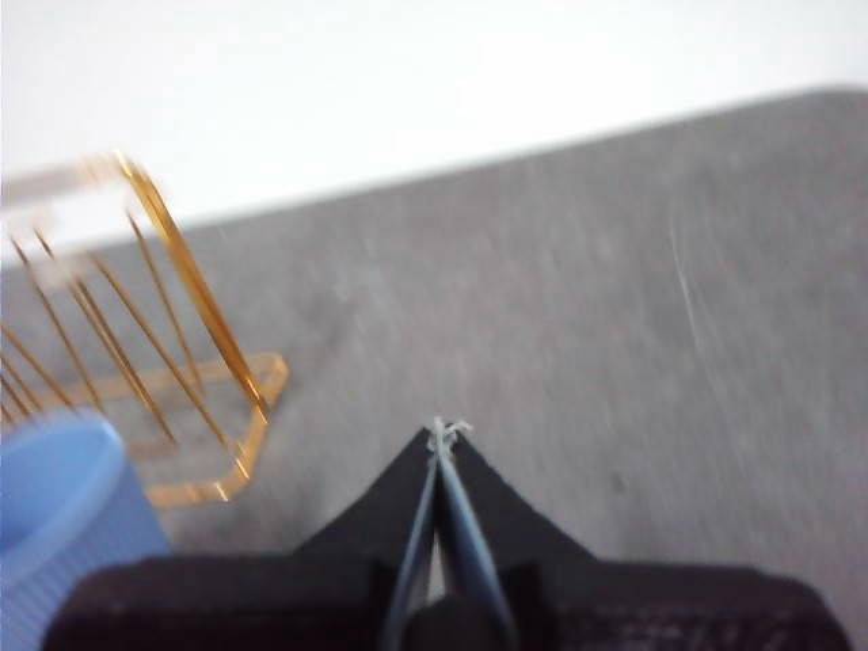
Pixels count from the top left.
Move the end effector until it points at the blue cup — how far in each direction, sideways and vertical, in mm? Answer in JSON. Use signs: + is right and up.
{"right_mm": -125, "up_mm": -66}
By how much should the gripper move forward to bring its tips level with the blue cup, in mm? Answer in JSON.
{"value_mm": 58}
